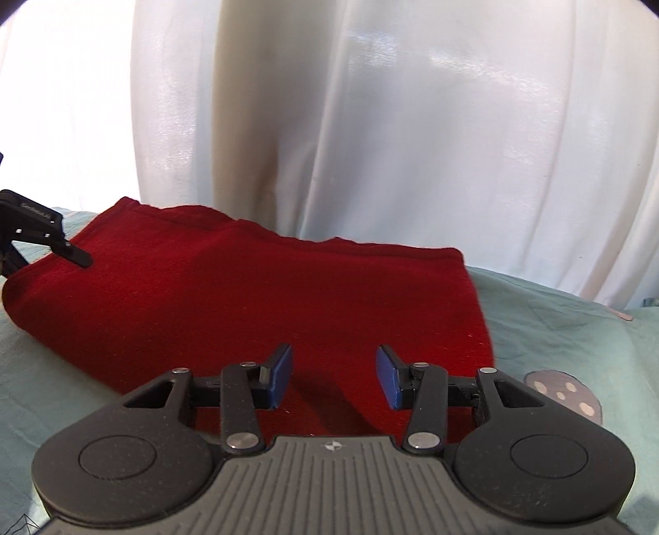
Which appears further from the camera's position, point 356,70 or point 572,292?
point 572,292

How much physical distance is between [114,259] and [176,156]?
0.236 meters

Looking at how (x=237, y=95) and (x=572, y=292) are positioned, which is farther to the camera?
(x=572, y=292)

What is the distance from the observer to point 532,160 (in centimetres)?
30.5

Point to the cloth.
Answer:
[268,296]

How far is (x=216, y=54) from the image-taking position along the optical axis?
27.5 cm

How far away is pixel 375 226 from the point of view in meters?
0.419

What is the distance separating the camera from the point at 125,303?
18.6cm

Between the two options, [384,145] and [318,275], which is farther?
[384,145]

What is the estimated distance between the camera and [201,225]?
1.067 ft

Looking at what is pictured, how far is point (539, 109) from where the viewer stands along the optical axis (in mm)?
264

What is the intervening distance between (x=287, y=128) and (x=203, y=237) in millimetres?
179

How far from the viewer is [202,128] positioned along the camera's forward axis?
14.67 inches

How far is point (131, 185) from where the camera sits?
44.5 cm

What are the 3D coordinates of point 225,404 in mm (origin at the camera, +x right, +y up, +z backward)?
(-29, -31, -70)

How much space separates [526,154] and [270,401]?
15.25 inches

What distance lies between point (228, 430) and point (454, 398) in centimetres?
7.1

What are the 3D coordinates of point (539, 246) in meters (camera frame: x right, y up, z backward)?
(0.290, 0.055, -0.371)
